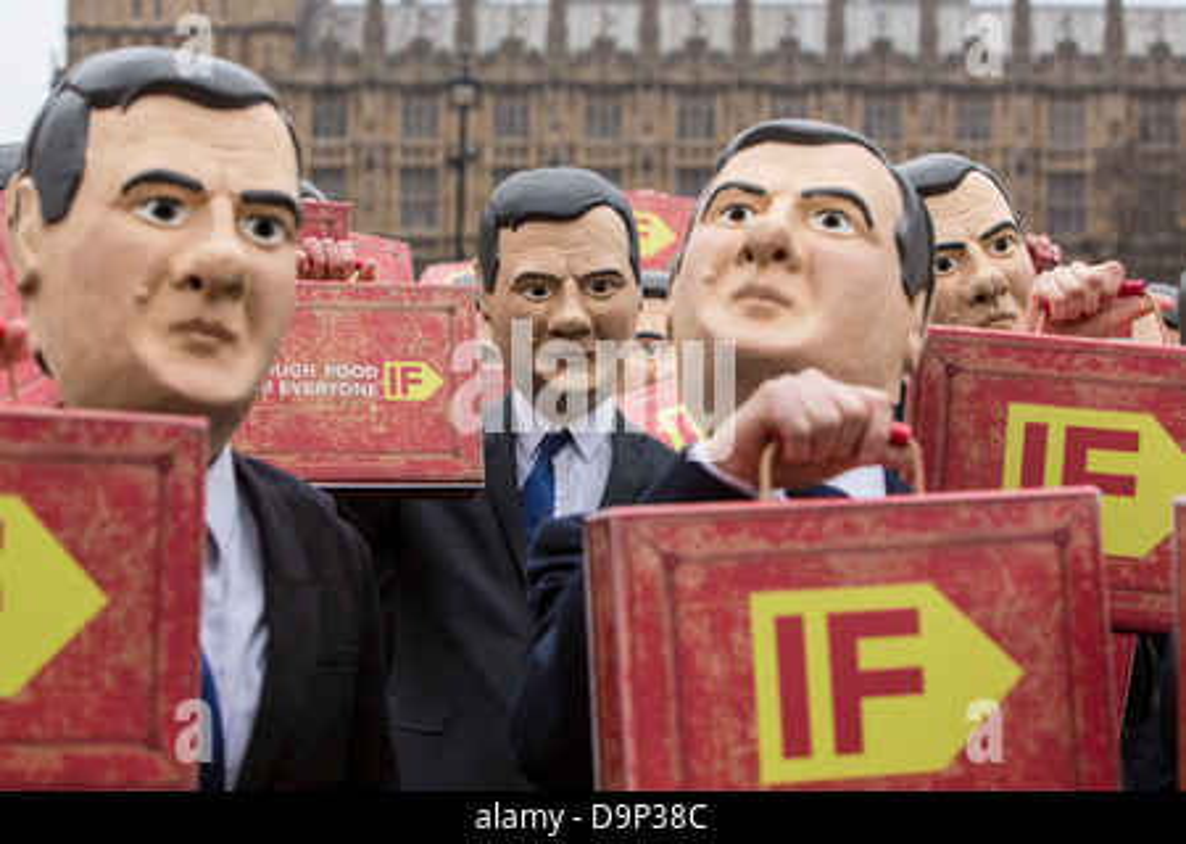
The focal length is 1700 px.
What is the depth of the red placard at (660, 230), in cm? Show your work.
Opposite edges: (660, 192), (660, 270)
True size ≈ 26.5 cm
Size in the image = 270 - 192 = 78 px
Depth = focal length × true size / size in the image = 1700 × 26.5 / 78 = 577.6 cm
